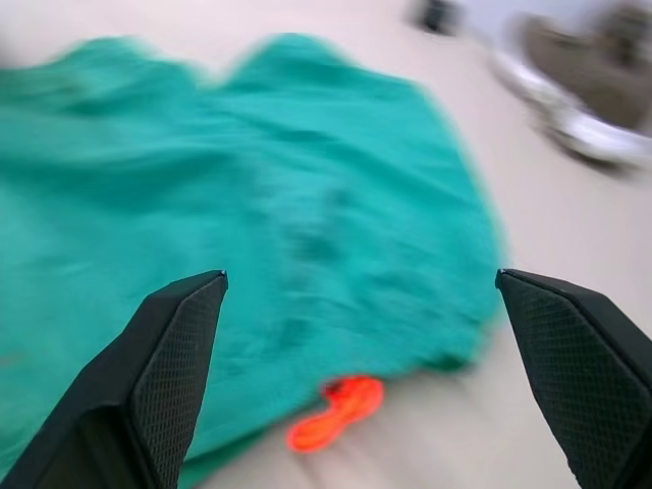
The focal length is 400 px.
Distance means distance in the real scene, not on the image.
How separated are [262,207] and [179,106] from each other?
113 mm

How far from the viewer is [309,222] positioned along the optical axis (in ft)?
0.803

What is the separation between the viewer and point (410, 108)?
0.379 m

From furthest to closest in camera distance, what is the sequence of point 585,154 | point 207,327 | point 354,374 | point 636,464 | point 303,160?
point 585,154, point 303,160, point 354,374, point 207,327, point 636,464

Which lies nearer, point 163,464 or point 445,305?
point 163,464

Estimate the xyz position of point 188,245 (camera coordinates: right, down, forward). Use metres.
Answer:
(-0.072, 0.000, 0.220)

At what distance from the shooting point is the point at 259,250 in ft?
0.739

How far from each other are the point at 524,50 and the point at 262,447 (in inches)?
23.00

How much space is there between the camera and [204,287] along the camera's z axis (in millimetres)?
86

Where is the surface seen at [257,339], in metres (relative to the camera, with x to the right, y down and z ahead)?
(-0.030, 0.044, 0.188)

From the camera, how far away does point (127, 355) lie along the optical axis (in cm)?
6.3

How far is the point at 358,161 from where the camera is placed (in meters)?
0.310

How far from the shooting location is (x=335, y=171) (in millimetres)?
293

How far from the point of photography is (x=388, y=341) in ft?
0.657

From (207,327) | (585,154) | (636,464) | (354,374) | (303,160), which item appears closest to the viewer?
(636,464)

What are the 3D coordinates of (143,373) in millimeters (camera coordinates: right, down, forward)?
(-27, 19, 60)

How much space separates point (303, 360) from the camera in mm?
183

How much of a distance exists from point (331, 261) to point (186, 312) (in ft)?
0.523

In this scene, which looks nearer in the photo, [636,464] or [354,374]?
[636,464]

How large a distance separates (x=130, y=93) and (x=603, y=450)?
322mm

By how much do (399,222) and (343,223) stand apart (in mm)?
44

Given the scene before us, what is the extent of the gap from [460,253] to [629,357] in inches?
8.31

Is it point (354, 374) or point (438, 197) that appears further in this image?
point (438, 197)
